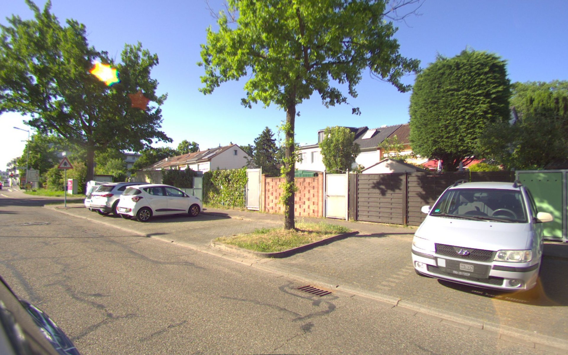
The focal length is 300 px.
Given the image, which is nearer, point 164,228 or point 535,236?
point 535,236

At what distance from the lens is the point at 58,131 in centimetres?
2075

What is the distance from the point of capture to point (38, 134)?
18680 mm

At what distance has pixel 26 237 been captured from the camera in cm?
910

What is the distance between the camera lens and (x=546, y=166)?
10.3m

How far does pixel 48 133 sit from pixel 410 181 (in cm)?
2191

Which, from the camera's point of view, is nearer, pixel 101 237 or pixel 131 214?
pixel 101 237

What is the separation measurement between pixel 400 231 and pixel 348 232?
176cm

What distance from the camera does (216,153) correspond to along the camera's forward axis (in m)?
55.5

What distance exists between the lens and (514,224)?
557 cm

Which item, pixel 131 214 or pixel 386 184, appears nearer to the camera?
pixel 386 184

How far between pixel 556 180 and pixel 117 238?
1313 cm

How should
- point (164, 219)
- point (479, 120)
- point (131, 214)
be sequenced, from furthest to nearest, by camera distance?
point (479, 120), point (164, 219), point (131, 214)

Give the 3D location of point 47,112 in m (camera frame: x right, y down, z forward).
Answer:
(-16.42, -4.40, 20.88)

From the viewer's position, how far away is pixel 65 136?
2342 cm

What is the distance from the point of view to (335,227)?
11.5 metres

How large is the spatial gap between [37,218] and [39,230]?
228 inches

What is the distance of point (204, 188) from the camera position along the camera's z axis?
60.6 feet

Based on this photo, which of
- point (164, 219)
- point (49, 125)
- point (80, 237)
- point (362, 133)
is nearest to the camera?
point (80, 237)

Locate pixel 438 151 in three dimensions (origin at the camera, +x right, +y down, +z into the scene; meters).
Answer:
(8.02, -1.25, 14.85)

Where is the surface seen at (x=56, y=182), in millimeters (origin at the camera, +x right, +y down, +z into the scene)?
(-28337, 811, 37483)

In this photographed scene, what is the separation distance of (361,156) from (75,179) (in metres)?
31.3

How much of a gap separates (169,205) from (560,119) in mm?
15034
